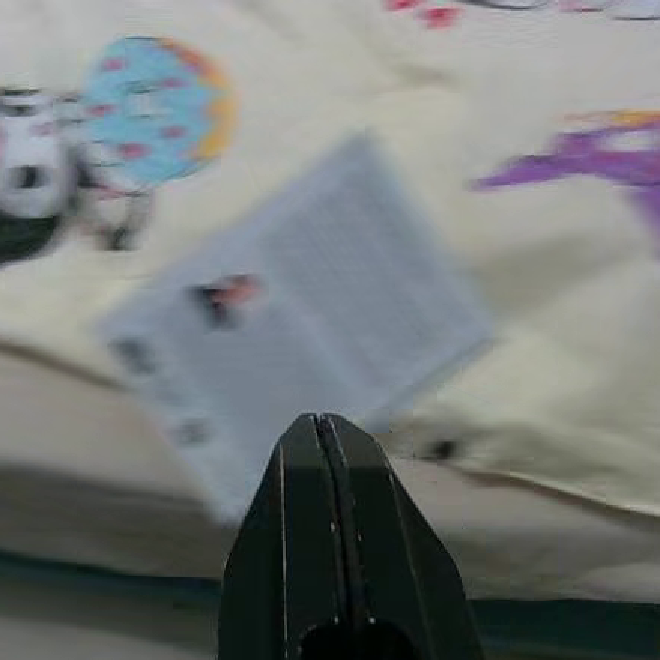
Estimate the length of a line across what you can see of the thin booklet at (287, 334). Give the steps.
True size ≈ 19.9 cm
Opposite edges: (157, 421), (435, 237)
Apparent size = √((435 − 157)² + (421 − 237)²) = 333 px
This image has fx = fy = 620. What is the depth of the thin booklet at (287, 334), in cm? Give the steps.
Distance = focal length × true size / apparent size = 620 × 19.9 / 333 = 37.1 cm
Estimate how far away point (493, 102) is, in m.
0.440
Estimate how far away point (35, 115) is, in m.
0.457
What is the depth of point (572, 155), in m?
0.402
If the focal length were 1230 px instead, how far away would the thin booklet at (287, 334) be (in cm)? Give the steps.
Distance = focal length × true size / apparent size = 1230 × 19.9 / 333 = 73.5 cm
